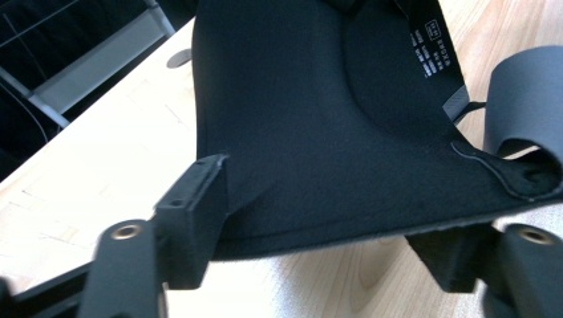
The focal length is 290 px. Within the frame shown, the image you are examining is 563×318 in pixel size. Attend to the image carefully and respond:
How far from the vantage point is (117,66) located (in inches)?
61.25

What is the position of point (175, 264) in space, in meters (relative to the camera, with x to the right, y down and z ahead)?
(-0.026, 0.026, 0.071)

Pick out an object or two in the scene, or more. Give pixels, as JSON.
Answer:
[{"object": "grey strap", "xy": [523, 100]}, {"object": "fabric", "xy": [319, 119]}, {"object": "small white printed label", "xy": [438, 51]}]

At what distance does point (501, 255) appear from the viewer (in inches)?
2.47

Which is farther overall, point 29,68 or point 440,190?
point 29,68

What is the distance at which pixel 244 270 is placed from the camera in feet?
0.67

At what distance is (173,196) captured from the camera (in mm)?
73

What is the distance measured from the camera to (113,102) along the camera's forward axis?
0.42 meters

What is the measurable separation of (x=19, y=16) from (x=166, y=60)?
1.38 metres

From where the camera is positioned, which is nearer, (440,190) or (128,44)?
(440,190)

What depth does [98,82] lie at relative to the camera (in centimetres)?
152.6

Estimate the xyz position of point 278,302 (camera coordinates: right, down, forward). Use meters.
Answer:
(-0.002, 0.093, 0.185)

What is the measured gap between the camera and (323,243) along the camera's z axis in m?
0.08

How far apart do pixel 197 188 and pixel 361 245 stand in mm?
145

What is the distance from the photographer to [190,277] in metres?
0.07

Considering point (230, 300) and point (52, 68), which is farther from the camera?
point (52, 68)

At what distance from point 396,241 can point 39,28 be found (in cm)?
180.2

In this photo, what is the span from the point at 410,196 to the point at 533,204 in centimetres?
2.5
